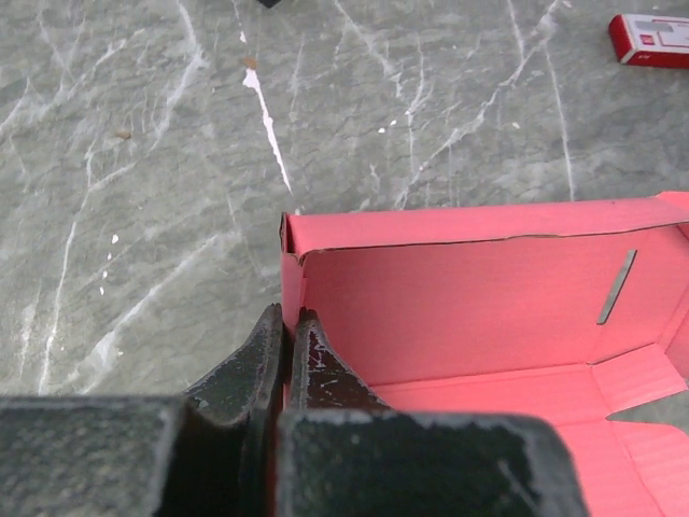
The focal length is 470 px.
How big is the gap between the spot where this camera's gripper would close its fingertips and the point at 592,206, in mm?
99

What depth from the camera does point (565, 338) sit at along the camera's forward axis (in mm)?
187

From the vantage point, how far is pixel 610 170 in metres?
0.317

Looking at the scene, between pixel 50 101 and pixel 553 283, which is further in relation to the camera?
pixel 50 101

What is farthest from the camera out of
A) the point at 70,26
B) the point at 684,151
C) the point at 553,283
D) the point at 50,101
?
the point at 684,151

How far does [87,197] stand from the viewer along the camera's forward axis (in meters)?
0.253

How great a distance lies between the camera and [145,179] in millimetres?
263

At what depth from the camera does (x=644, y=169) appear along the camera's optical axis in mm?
322

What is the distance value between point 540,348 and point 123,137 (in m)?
0.251

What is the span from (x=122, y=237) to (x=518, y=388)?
20.9cm

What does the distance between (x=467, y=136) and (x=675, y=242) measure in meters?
0.165

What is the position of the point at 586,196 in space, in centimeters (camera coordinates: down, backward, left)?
(-4.0, -30.6, -15.4)

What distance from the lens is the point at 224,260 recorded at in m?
0.251

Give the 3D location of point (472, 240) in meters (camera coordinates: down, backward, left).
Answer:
(-0.005, -0.129, -0.035)

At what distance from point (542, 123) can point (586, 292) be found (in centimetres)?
18.8

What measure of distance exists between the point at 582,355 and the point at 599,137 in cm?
19.6

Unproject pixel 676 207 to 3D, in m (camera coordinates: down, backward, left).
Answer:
(-0.016, -0.153, -0.105)

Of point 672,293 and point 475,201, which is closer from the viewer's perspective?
point 672,293

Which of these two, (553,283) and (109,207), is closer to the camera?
(553,283)

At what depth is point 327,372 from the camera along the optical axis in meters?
0.092

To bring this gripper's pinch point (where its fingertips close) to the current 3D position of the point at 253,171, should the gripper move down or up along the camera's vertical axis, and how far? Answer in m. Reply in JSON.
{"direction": "up", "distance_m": 0.070}

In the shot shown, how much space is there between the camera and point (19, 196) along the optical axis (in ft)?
0.809

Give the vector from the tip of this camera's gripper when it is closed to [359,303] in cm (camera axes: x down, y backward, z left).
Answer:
(-0.3, -0.9, -2.0)

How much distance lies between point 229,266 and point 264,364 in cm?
16.3

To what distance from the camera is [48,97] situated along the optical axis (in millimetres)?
274

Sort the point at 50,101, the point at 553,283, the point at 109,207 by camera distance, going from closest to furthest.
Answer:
the point at 553,283, the point at 109,207, the point at 50,101

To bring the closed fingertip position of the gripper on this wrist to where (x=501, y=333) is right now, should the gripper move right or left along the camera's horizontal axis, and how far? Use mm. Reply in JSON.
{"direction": "right", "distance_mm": 74}
